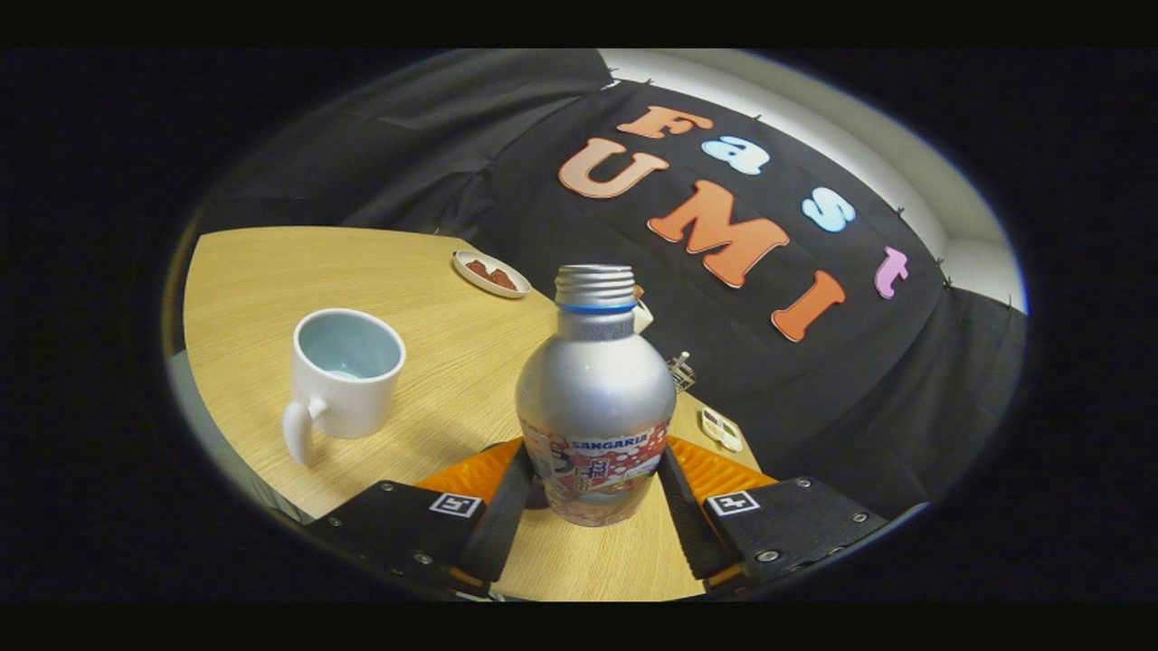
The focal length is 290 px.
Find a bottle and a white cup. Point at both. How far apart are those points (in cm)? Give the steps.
Bottle: at (597, 387), depth ≈ 9.7 cm
White cup: at (347, 346), depth ≈ 18.8 cm
Difference across the image ≈ 21.3 cm
Depth difference = 18.8 - 9.7 = 9.1 cm
Total distance = √(difference across the image² + depth difference²) = √(21.3² + 9.1²) = 23.2 cm
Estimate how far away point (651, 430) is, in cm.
10.4
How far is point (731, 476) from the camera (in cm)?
9.4
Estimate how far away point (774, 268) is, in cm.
76.7
